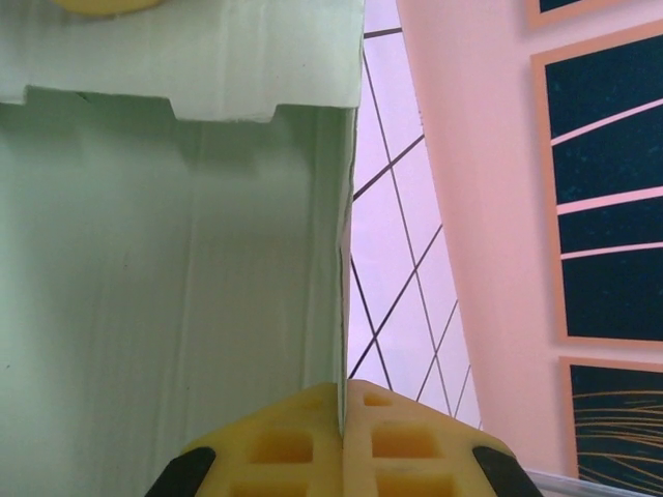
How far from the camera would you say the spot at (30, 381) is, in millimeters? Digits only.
117

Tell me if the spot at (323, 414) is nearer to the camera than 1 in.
Nope.

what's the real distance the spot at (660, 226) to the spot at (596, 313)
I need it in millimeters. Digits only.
116

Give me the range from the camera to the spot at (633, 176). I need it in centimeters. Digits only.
38.0

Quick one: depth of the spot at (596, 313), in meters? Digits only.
0.456

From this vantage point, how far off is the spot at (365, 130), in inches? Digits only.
12.0

